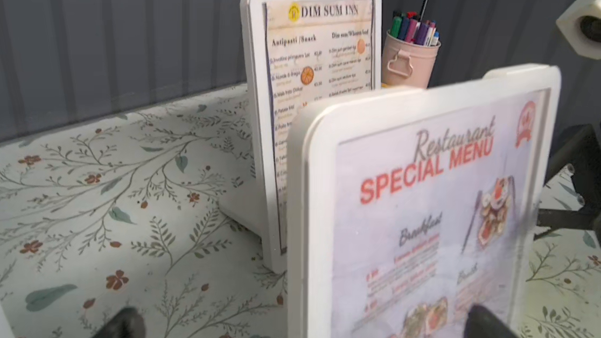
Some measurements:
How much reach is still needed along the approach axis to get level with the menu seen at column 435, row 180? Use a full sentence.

Counting only the direction the gripper points, the menu seen at column 435, row 180 is ahead of the jaw tips by 5.3 centimetres.

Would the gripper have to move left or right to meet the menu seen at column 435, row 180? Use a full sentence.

To bring the tool in line with the menu seen at column 435, row 180, nudge it right.

